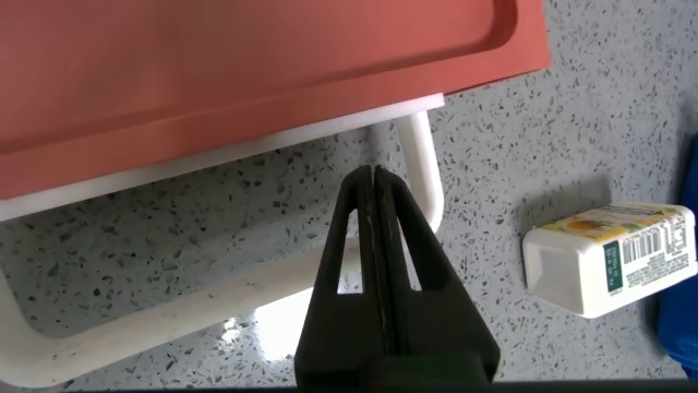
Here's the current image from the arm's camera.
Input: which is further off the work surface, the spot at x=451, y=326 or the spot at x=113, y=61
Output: the spot at x=451, y=326
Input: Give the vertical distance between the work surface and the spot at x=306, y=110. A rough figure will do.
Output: 77 millimeters
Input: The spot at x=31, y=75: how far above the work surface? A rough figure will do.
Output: 74 millimeters
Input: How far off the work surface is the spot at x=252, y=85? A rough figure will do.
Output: 76 millimeters
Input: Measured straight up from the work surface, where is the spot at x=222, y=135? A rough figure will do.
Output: 77 millimeters
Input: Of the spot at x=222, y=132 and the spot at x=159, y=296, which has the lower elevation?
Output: the spot at x=159, y=296
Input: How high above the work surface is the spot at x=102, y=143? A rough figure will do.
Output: 78 millimeters
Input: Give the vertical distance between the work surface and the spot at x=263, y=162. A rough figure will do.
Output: 0 millimeters
